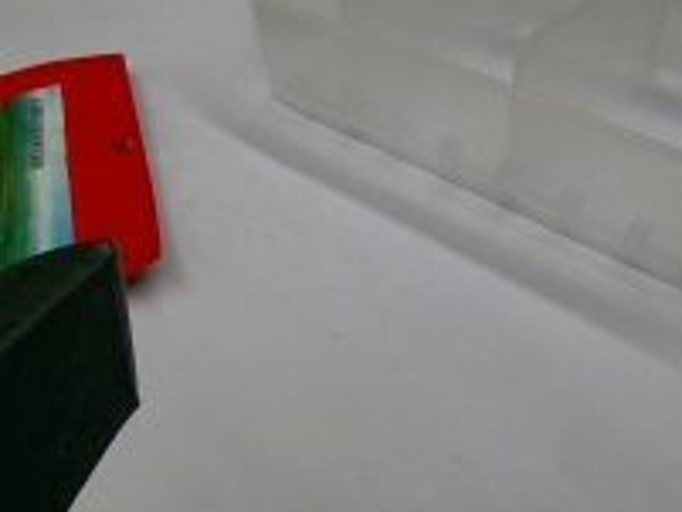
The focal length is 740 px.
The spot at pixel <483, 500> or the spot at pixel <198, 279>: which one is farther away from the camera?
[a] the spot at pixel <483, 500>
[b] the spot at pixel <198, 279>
b
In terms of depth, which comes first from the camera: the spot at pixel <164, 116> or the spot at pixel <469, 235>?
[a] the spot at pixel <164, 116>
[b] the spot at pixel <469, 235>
b
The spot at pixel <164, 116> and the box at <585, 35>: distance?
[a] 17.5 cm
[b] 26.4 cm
a
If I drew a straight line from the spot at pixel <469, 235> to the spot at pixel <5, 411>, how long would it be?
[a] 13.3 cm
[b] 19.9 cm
b
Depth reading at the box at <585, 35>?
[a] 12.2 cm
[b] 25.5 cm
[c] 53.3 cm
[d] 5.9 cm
b
